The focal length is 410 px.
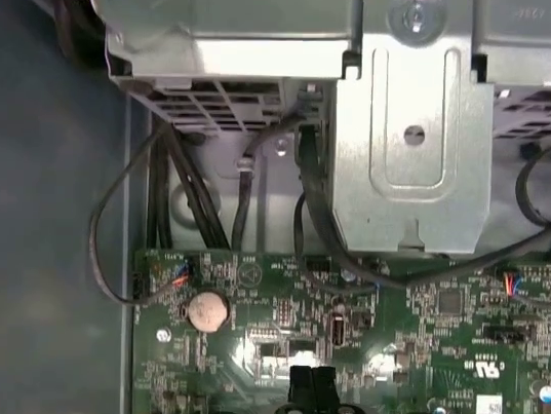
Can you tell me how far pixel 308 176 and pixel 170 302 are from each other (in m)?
0.113

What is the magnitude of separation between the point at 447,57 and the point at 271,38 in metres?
0.055

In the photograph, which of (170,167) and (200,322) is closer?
(200,322)

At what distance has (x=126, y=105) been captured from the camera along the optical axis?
202 millimetres

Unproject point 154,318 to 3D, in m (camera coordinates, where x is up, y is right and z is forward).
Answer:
(-0.058, -0.063, 0.210)

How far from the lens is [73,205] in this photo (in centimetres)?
15.7

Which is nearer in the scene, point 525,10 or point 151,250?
point 525,10

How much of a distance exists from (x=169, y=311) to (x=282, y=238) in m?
0.070

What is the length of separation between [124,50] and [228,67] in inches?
1.32

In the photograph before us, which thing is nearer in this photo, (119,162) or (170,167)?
(119,162)

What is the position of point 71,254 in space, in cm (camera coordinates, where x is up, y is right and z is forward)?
(-1.8, -7.8, 15.6)

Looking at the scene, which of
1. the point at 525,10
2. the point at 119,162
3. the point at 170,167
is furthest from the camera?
the point at 170,167

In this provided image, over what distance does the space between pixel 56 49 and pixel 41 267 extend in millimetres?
76

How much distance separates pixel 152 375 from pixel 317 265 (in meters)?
0.103

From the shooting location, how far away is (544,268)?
0.201 meters

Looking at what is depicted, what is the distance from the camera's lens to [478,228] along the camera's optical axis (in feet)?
0.404

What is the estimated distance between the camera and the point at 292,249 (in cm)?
21.9

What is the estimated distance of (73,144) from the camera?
15.6 cm

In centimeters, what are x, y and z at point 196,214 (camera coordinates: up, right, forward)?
(-0.4, -4.2, 21.9)

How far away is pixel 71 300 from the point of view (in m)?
0.157

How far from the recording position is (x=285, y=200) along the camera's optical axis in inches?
8.73

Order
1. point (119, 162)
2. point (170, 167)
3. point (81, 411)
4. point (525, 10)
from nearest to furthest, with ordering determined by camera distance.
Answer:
point (525, 10) < point (81, 411) < point (119, 162) < point (170, 167)

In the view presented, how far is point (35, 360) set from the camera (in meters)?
0.135
